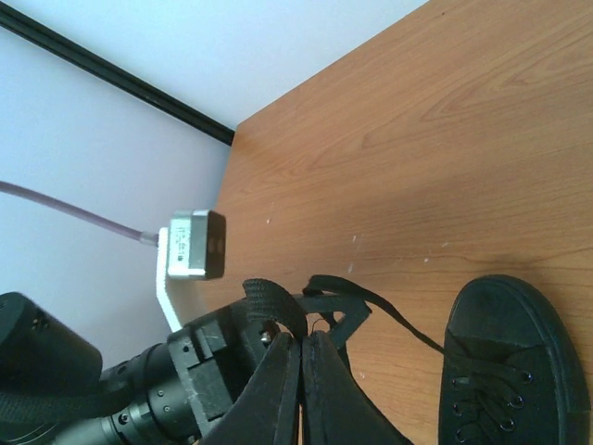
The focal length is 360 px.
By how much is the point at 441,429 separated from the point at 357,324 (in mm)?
125

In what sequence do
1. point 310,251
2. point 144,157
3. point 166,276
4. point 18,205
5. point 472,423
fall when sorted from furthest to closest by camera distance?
point 144,157, point 18,205, point 310,251, point 472,423, point 166,276

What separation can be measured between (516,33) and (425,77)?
0.105 metres

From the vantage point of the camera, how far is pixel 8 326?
17.2 centimetres

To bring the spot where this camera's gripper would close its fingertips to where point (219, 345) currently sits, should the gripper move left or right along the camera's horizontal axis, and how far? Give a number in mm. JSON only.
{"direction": "left", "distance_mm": 42}

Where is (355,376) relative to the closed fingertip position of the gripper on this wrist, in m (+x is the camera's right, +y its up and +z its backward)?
(0.061, -0.130, -0.287)

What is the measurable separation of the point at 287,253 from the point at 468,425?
1.122 ft

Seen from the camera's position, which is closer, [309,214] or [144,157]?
[309,214]

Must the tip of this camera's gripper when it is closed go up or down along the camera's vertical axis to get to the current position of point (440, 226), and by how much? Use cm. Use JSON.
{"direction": "up", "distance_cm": 2.9}

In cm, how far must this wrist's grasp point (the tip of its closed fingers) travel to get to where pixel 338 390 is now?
3.5

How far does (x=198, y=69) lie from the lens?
713mm

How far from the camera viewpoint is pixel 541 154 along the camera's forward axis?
1.040 ft

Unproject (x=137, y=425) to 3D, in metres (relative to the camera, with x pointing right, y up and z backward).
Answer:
(-0.087, -0.111, -0.196)

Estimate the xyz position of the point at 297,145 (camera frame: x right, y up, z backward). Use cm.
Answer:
(0.1, 13.4, -63.4)

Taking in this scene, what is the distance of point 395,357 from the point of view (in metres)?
0.357

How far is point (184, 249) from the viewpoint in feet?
0.681

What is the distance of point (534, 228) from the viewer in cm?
30.1

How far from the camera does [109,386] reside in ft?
0.655

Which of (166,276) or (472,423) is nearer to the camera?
(166,276)

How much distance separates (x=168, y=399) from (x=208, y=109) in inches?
29.58

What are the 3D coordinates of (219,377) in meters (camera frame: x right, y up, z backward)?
(-0.039, -0.079, -0.183)

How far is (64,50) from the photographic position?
0.691 metres

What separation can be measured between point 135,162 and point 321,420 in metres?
0.812

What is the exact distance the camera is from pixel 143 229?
0.759m

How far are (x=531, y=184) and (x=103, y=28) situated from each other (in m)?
0.718

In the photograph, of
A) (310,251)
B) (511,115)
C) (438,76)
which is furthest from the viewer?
(310,251)

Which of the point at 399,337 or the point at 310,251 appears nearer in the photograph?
the point at 399,337
